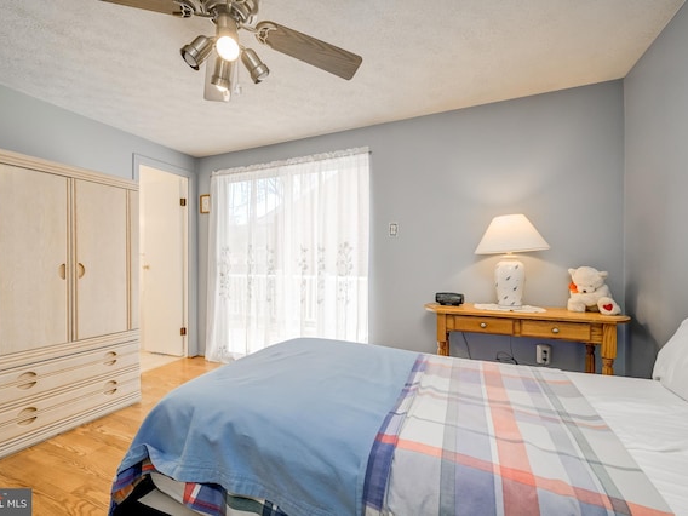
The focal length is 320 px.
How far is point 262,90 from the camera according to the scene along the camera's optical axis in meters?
2.30

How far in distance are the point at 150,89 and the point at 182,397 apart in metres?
2.24

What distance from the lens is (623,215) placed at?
90.1 inches

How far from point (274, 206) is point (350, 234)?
92cm

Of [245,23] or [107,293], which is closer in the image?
[245,23]

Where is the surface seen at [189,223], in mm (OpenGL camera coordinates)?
(-1837, 410, -3695)

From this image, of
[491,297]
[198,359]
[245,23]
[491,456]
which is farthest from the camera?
[198,359]

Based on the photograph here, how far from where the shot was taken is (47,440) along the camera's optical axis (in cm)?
199

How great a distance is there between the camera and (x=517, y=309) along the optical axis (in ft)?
7.38

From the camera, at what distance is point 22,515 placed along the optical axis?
4.51 ft

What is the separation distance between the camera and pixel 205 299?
3.78 metres

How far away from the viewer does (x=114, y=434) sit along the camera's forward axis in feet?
6.86

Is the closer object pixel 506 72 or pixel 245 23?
pixel 245 23

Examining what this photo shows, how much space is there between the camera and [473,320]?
225cm

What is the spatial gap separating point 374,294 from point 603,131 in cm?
211

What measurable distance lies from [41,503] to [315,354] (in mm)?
1495

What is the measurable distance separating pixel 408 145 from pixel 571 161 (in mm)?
1227

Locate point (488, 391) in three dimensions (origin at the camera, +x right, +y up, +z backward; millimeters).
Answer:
(532, -494, -1183)

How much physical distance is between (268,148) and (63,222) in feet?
6.39

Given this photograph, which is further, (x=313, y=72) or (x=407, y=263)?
(x=407, y=263)

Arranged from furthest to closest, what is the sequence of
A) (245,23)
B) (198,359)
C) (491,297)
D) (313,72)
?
1. (198,359)
2. (491,297)
3. (313,72)
4. (245,23)

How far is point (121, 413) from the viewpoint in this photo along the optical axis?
7.85 ft

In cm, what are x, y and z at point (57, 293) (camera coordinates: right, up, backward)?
(-192, -24, -206)
